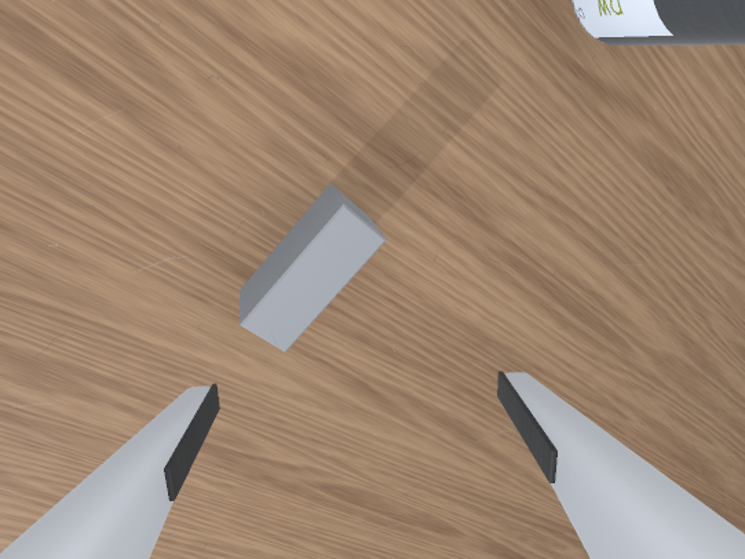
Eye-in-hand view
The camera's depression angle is 61°.
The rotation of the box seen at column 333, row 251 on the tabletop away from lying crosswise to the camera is 47°.
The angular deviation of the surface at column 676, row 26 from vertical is 0°.
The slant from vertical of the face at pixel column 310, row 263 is 90°.
